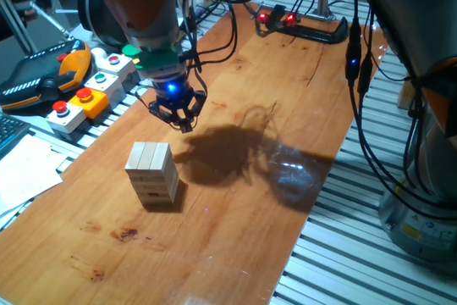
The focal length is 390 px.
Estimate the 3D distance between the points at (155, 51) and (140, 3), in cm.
10.6
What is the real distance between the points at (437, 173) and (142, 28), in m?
0.58
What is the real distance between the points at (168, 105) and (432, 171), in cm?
55.6
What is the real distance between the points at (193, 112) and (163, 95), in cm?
9.6
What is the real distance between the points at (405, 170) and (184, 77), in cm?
48.6
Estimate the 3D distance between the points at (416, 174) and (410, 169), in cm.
1.6
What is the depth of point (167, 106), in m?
0.88
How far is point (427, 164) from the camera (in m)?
0.68
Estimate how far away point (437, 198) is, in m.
0.67
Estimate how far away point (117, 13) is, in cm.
67.4
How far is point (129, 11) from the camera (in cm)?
66.4
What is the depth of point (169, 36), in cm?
73.6
